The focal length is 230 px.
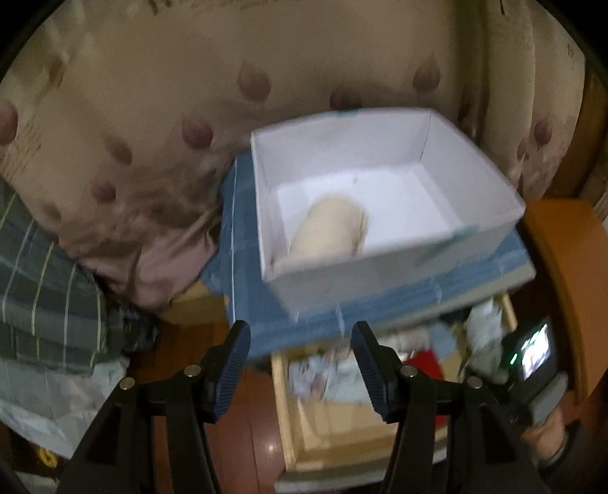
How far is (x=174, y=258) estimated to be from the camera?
1.844 ft

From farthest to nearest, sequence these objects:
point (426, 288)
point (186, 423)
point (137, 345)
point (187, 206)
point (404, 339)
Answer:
point (137, 345)
point (187, 206)
point (404, 339)
point (426, 288)
point (186, 423)

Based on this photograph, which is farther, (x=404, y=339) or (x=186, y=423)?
(x=404, y=339)

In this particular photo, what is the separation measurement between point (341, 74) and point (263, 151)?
0.181m

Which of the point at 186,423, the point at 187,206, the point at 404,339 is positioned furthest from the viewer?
the point at 187,206

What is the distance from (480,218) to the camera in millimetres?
252

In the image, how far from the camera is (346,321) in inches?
9.78

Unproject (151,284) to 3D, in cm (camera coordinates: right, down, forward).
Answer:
(-40.7, 6.3, 54.4)

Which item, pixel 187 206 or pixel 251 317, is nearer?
pixel 251 317

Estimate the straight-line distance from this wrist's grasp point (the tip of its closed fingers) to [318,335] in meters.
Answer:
0.126

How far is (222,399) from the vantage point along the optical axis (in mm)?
67

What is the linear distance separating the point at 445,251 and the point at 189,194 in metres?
0.504

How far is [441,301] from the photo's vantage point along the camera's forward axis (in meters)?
0.247

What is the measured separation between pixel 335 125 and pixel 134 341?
2.818 ft

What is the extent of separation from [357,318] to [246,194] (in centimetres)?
27.0

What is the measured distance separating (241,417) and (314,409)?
0.406 metres

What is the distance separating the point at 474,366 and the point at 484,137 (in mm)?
420

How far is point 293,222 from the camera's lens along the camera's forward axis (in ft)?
1.094

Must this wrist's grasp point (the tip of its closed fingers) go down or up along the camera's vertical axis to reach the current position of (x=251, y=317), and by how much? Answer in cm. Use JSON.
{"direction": "down", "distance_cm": 3.3}

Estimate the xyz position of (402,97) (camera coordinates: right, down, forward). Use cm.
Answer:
(18.0, -28.9, 30.9)

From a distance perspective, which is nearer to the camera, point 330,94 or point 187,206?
point 330,94

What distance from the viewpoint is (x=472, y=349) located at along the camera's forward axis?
26.4cm

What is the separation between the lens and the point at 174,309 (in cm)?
59.4

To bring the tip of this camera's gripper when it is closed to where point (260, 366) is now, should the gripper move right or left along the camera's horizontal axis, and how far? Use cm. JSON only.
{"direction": "left", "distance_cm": 6.6}

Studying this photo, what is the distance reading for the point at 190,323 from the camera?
0.719 meters

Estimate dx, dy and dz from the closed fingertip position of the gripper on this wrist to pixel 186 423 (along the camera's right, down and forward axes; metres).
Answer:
(-0.032, 0.010, -0.082)

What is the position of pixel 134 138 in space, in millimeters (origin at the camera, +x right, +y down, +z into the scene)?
(-304, -225, 304)
